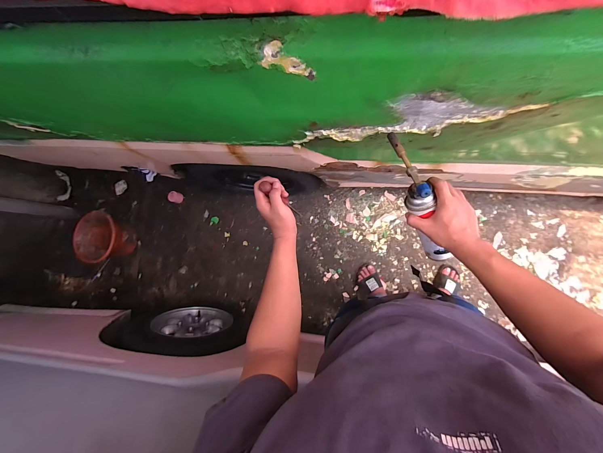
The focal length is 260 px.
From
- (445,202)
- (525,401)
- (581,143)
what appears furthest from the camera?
(581,143)

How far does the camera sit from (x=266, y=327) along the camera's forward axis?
42.3cm

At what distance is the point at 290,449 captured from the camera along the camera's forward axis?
20.6 centimetres

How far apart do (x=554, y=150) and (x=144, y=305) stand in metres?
2.13

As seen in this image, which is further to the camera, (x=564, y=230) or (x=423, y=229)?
(x=564, y=230)

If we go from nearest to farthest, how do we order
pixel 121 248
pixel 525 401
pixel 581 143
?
1. pixel 525 401
2. pixel 581 143
3. pixel 121 248

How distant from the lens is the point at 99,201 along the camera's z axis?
1475 millimetres

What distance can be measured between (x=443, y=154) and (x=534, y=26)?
1.00 m

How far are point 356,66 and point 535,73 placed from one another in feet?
0.77

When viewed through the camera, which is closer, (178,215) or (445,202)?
(445,202)

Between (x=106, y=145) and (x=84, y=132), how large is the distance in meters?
0.10

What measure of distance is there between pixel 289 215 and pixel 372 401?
1.063 ft

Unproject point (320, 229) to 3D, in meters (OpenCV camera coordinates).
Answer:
(0.096, 0.018, 1.326)

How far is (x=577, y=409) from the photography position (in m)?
0.19

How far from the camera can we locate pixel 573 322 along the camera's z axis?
0.32 meters

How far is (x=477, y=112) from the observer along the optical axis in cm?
43.7

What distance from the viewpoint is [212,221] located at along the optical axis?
1411mm

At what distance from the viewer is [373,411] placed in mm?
216

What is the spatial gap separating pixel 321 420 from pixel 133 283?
1544 millimetres

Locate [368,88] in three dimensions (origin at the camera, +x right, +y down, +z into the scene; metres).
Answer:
(0.101, -0.209, 0.393)

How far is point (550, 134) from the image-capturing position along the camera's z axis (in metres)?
1.15

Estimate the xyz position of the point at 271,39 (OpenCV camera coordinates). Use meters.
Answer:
(-0.038, -0.237, 0.330)

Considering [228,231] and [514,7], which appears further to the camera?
[228,231]
